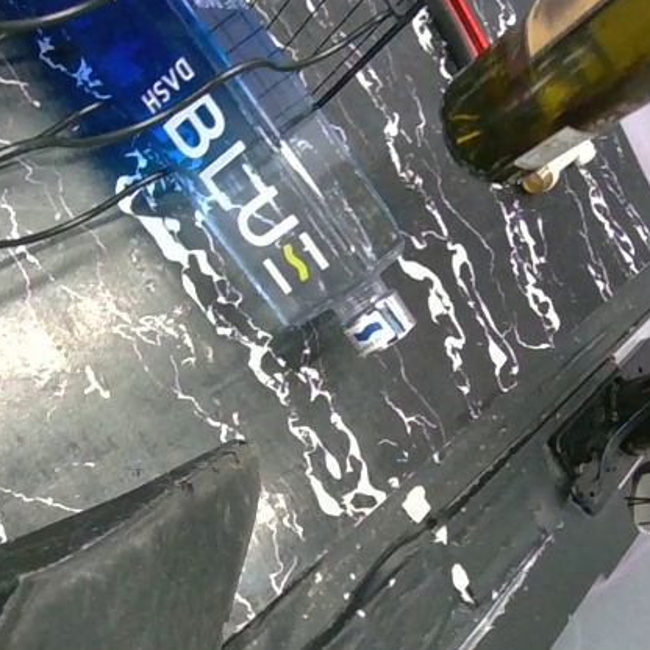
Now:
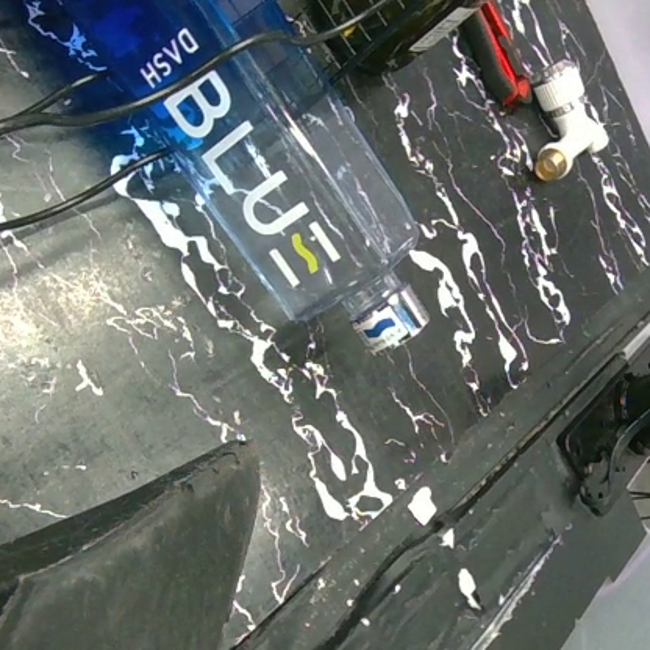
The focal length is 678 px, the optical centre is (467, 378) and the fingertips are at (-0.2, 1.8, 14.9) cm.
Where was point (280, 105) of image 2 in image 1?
[271, 126]
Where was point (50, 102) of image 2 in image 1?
[60, 128]
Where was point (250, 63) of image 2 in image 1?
[241, 87]
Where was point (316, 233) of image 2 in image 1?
[306, 244]
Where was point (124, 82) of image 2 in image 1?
[127, 108]
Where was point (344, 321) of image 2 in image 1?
[337, 327]
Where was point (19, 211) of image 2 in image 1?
[32, 228]
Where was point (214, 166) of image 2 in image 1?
[211, 184]
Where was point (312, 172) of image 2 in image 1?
[302, 188]
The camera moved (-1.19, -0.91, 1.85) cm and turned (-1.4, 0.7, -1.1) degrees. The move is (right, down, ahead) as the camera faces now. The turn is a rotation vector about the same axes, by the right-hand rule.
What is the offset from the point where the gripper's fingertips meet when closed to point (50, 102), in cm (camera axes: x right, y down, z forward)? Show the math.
Same point in image 1: (60, 128)
Lens distortion: small
Without the rotation = (60, 128) rotated by (1.4, -0.7, 1.1) degrees = (50, 99)
Disparity in y = 99 − 102 = -3 px, too small to triangulate
Depth by eye ≈ 27.5 cm
Right of the camera ≈ -17.2 cm
Down from the camera ≈ -11.4 cm
Offset = (right, down, depth) − fingertips = (-17.2, -11.4, 27.5) − (-0.2, 1.8, 14.9) = (-17.0, -13.2, 12.6) cm
If I closed now, would that point be between the fingertips? no
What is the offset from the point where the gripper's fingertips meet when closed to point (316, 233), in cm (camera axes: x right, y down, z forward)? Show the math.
Same point in image 1: (306, 244)
Lens distortion: small
Without the rotation = (306, 244) rotated by (1.4, -0.7, 1.1) degrees = (299, 223)
Disparity in x = 299 − 316 = -17 px
Pixels from centre = 299 − 467 = -168 px
Depth = (focal length × move right − pixels from centre × move ahead) ÷ disparity = (678 × (-1.19) − (-168) × 1.85) ÷ (-17) = (-806.82 − (-310.8)) ÷ (-17) = -496.02 ÷ (-17) = 29.2 cm
Right of the camera = (x − centre x) × depth ÷ focal length = (316 − 467) × 29.2 ÷ 678 = -6.5 cm
Down from the camera = (y − centre y) × depth ÷ focal length = (233 − 378) × 29.2 ÷ 678 = -6.2 cm
Offset = (right, down, depth) − fingertips = (-6.5, -6.2, 29.2) − (-0.2, 1.8, 14.9) = (-6.3, -8.0, 14.3) cm
If I closed now, would that point be between the fingertips? no
